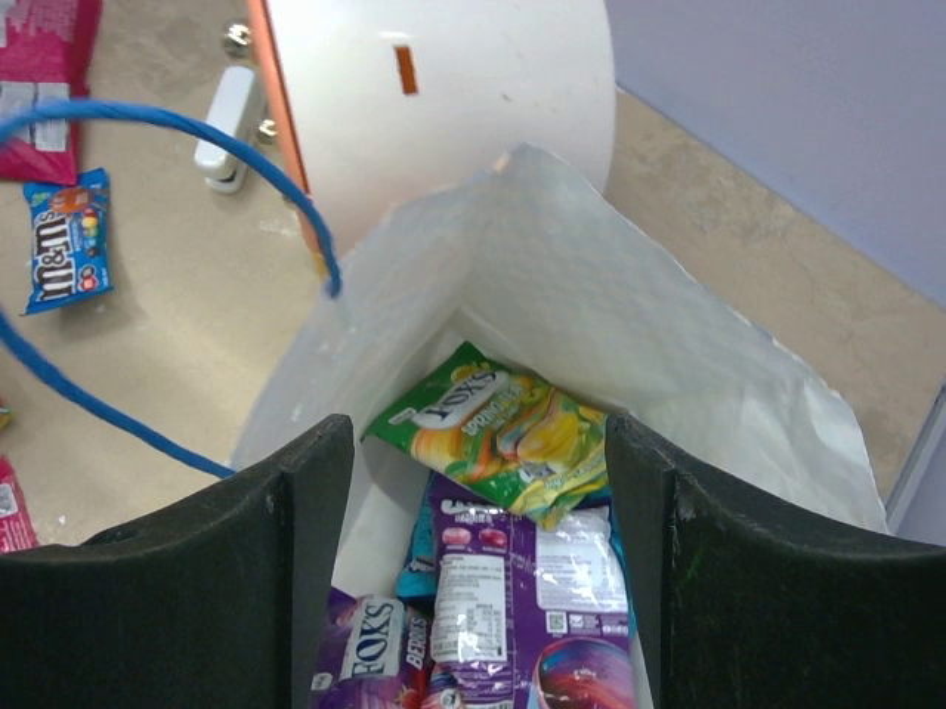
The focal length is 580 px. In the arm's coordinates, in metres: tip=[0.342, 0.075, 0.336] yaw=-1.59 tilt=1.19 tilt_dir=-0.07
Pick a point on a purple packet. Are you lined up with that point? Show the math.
Purple packet: pixel (373, 665)
Spot straight below the gripper: (440, 493)
Offset right in the picture ~ -0.039 m
Offset up in the picture ~ -0.101 m
Picture right, in the arm's axes = (cos(yaw), sin(yaw)) = (cos(-1.59), sin(-1.59)) = (-0.019, -1.000)
Picture up, in the arm's axes = (-sin(yaw), cos(yaw)) = (1.000, -0.019)
Move = offset right * picture right + offset up * picture up = -0.039 * (-0.019, -1.000) + (-0.101) * (1.000, -0.019) = (-0.100, 0.041) m
Target = tip + move = (0.342, 0.075) + (-0.100, 0.041) = (0.242, 0.116) m
Distance to move = sqrt((-0.100)**2 + 0.041**2) = 0.108 m
Lined up (within 0.02 m)? 0.108 >= 0.02, so no
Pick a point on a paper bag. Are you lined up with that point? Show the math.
Paper bag: pixel (513, 262)
Spot straight below the gripper: (440, 493)
Offset right in the picture ~ 0.033 m
Offset up in the picture ~ 0.114 m
Picture right, in the arm's axes = (cos(yaw), sin(yaw)) = (cos(-1.59), sin(-1.59)) = (-0.019, -1.000)
Picture up, in the arm's axes = (-sin(yaw), cos(yaw)) = (1.000, -0.019)
Move = offset right * picture right + offset up * picture up = 0.033 * (-0.019, -1.000) + 0.114 * (1.000, -0.019) = (0.113, -0.035) m
Target = tip + move = (0.342, 0.075) + (0.113, -0.035) = (0.455, 0.040) m
Distance to move = sqrt(0.113**2 + (-0.035)**2) = 0.118 m
Lined up (within 0.02 m)? 0.118 >= 0.02, so no
